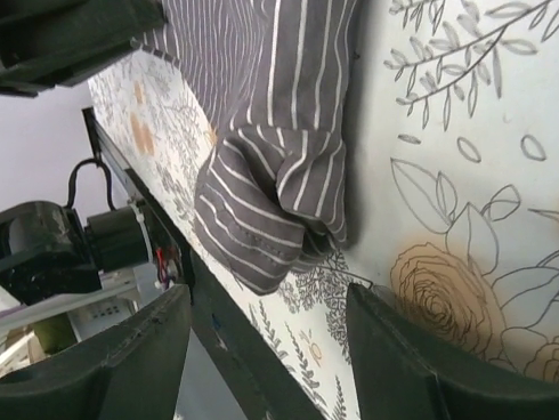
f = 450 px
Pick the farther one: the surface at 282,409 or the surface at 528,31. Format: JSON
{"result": "surface at 282,409"}

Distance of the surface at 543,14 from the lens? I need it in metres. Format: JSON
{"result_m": 0.08}

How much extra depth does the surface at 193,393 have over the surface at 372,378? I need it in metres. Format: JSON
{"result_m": 0.44}

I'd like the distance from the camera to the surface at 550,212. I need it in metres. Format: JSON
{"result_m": 0.09}

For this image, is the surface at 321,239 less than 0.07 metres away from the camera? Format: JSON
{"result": false}

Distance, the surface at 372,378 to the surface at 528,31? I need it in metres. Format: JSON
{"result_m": 0.08}

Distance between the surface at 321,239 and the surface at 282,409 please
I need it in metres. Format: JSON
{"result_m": 0.16}

